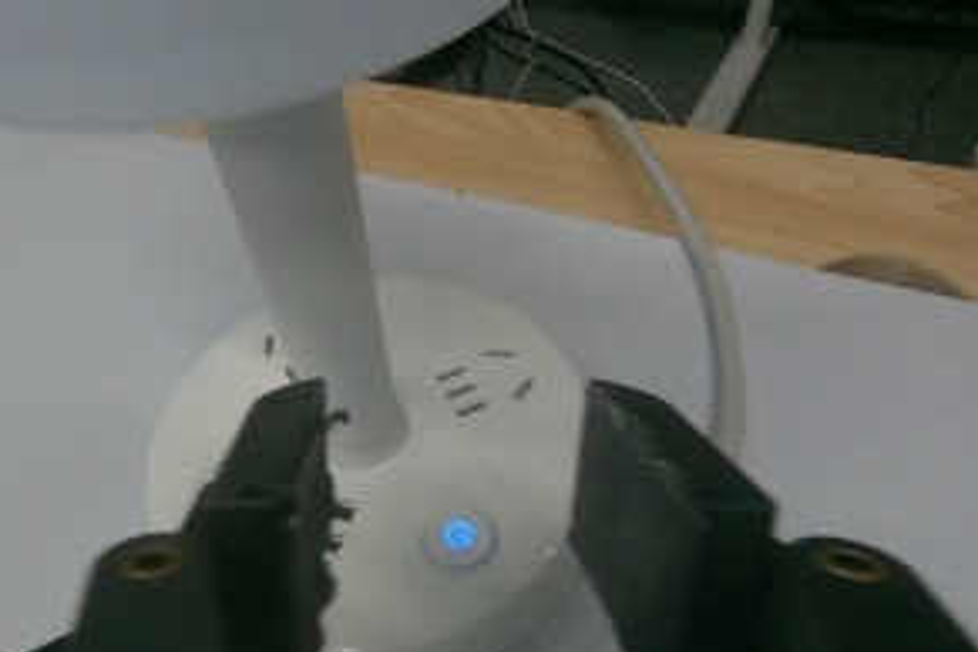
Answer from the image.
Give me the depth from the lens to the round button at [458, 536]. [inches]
In camera coordinates, the round button at [458, 536] has a depth of 6.4in.

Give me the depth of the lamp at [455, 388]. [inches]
In camera coordinates, the lamp at [455, 388] has a depth of 7.5in.

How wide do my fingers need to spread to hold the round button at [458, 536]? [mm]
Measured across, the round button at [458, 536] comes to 16mm.

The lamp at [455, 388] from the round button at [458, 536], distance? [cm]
Taking depth into account, the lamp at [455, 388] and the round button at [458, 536] are 4.3cm apart.

